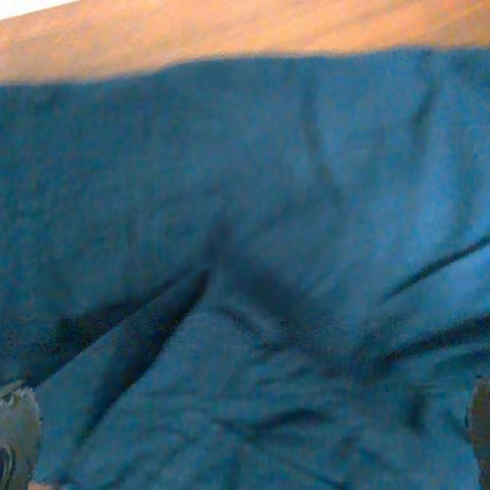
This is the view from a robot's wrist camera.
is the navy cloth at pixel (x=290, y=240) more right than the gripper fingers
Yes

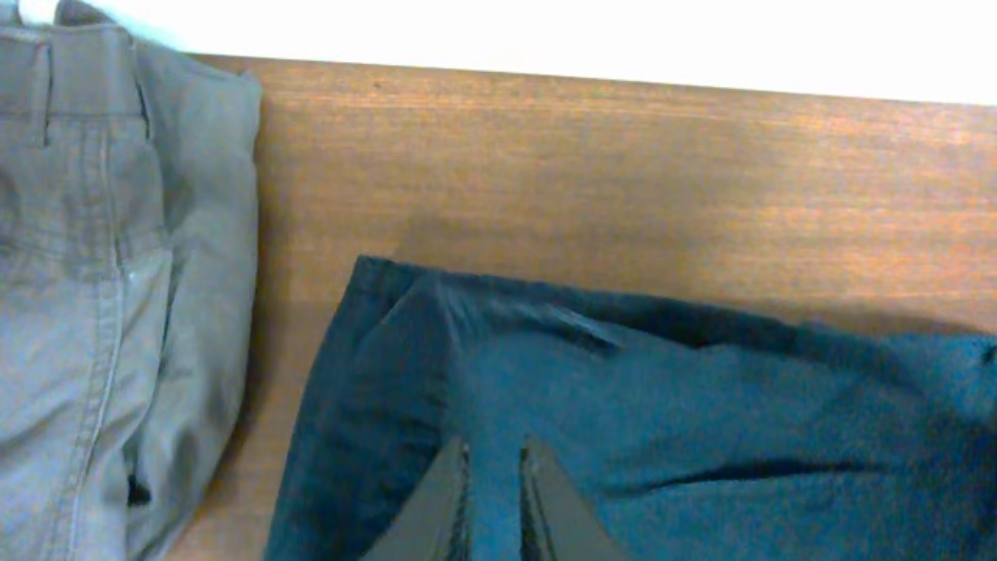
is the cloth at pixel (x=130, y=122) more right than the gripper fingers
No

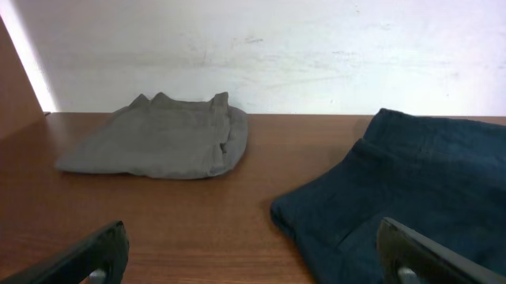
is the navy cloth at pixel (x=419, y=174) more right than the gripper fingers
Yes

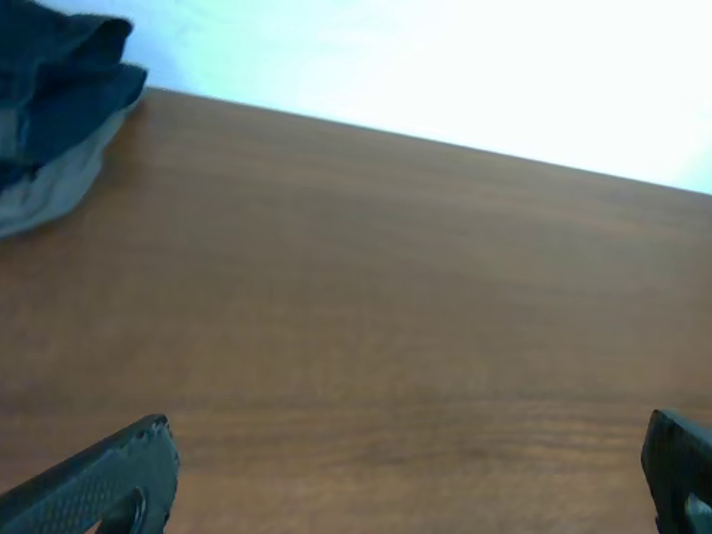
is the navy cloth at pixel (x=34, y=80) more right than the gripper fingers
No

